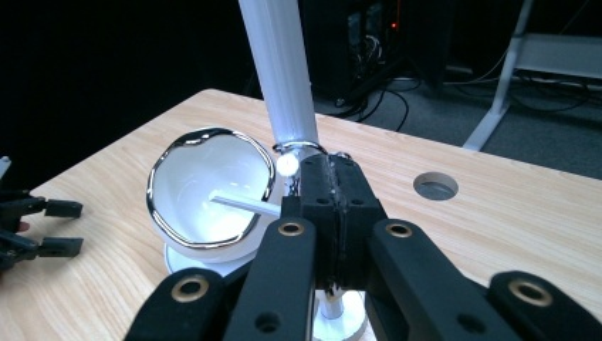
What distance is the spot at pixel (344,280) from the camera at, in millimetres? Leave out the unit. 84
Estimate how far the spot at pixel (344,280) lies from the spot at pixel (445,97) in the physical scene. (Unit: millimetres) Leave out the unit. 1840
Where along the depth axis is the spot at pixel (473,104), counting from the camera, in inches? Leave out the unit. 62.9
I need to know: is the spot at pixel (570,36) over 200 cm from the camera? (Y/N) N
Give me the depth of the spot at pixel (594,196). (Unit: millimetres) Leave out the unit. 320
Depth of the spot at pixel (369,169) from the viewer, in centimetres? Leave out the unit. 40.8
